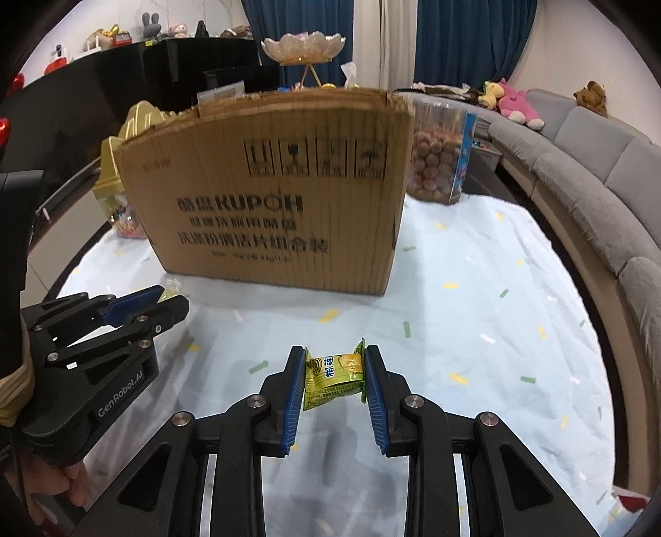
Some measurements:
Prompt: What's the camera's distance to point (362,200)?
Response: Somewhere near 14.8 cm.

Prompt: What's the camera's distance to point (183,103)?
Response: Somewhere near 117.8 cm.

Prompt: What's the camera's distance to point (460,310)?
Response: Somewhere near 20.6 cm.

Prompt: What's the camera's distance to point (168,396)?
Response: Somewhere near 15.3 cm.

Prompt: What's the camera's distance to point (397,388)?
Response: Somewhere near 8.0 cm.

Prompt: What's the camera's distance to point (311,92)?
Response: Somewhere near 21.2 cm.

